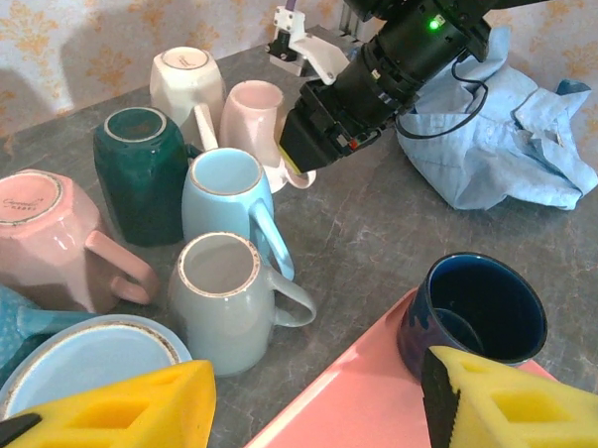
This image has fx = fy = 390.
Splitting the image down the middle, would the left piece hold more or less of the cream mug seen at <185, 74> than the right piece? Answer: more
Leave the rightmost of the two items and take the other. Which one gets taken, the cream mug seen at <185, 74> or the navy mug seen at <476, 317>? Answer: the cream mug
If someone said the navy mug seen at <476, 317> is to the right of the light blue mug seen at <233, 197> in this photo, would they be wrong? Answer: no
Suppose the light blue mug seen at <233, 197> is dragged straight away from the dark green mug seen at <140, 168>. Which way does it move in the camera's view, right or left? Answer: right
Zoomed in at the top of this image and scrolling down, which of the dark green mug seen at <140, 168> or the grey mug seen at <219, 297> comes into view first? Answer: the dark green mug
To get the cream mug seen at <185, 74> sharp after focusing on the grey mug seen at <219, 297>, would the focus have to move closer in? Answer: no
